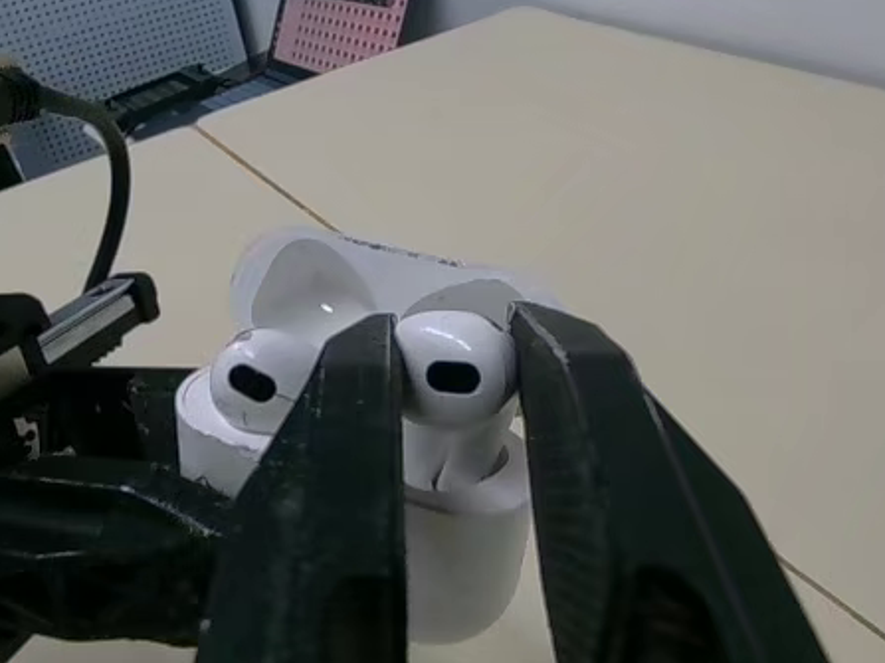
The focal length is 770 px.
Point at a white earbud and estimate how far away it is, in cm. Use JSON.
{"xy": [262, 373], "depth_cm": 10.9}
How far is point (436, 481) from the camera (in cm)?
10.5
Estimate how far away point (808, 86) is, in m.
0.582
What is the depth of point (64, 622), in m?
0.104
